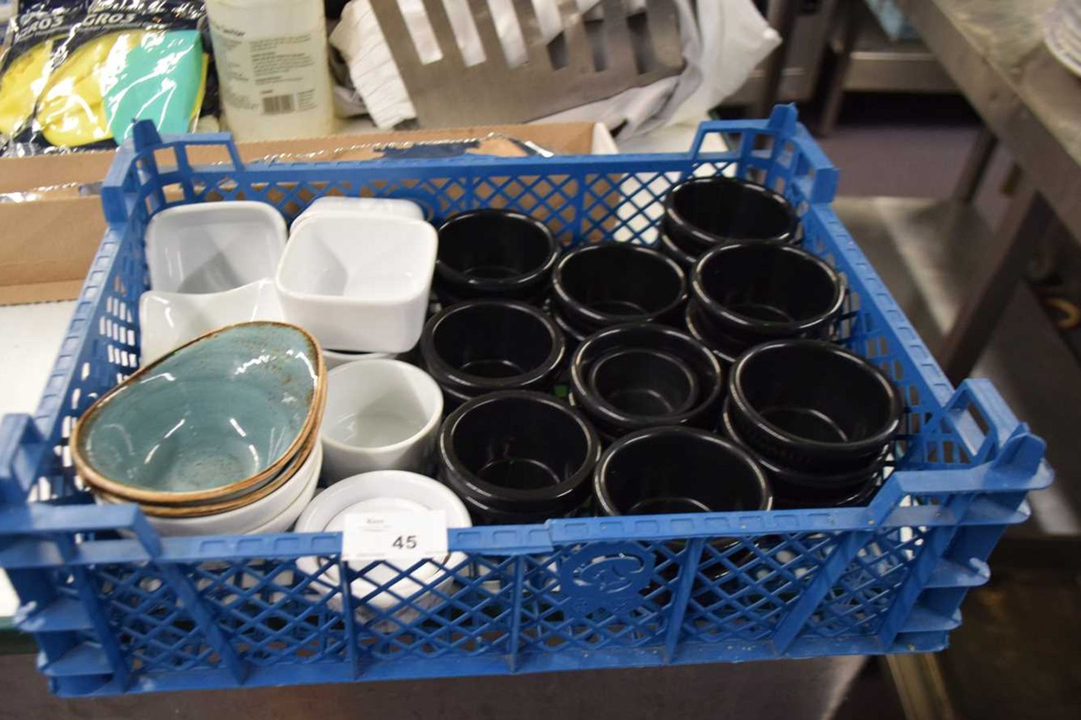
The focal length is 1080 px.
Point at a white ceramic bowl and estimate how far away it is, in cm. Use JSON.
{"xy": [255, 510], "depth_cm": 54.5}
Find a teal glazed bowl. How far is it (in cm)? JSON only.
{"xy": [206, 418], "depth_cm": 63.0}
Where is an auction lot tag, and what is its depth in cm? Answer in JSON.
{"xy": [395, 535], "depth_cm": 50.5}
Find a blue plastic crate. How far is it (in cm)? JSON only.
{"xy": [509, 571], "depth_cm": 54.7}
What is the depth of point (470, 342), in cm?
72.2
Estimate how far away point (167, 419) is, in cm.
61.9
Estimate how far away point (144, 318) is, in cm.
68.4
